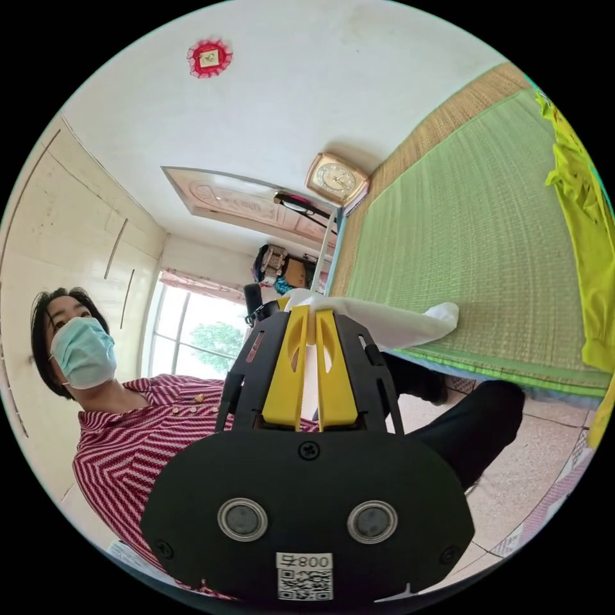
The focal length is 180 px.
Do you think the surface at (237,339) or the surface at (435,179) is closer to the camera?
The surface at (435,179)
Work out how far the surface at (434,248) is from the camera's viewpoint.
1.4 feet
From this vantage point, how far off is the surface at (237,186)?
4.7 feet
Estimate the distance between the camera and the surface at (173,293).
10.5 feet
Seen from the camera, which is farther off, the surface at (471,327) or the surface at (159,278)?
The surface at (159,278)
